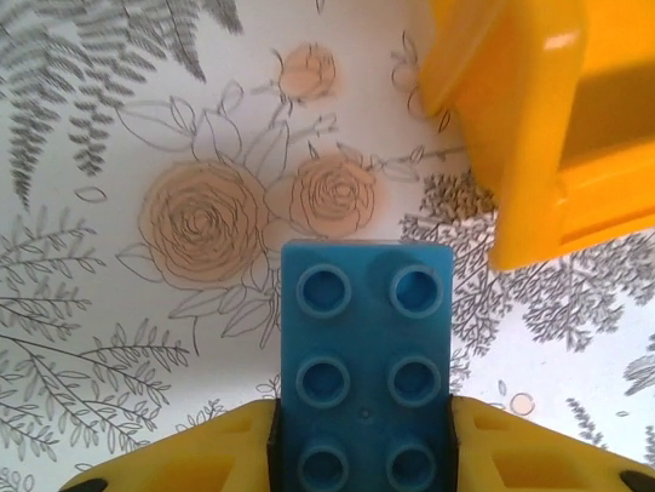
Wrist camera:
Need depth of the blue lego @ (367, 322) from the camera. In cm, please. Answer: About 8.6 centimetres.
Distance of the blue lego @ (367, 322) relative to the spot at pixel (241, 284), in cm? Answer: About 7.2 centimetres.
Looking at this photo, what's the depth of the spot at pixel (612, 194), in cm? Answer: About 11.3 centimetres.
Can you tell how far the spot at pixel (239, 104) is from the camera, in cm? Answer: About 15.1 centimetres.
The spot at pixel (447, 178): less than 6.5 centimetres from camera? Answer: No.
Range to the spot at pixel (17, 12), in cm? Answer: About 15.3 centimetres.
